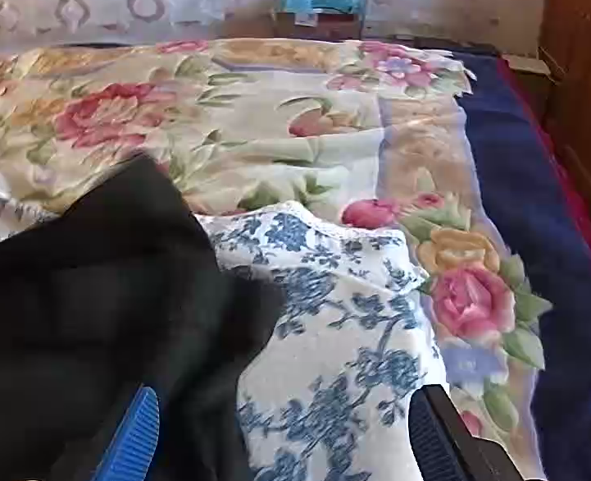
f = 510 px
Which object lies further away from the lens, the point at (537, 412) or the point at (114, 147)?
The point at (114, 147) sits farther back.
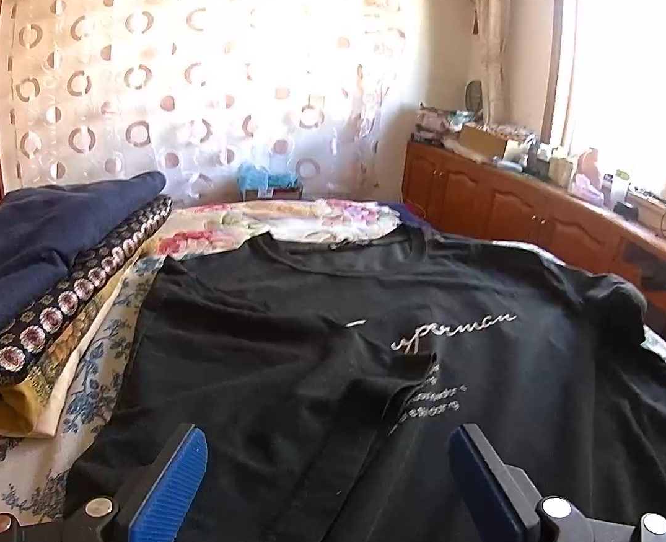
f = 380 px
Which object lies further away from the lens, the point at (588, 490) or the point at (96, 132)?
The point at (96, 132) sits farther back.
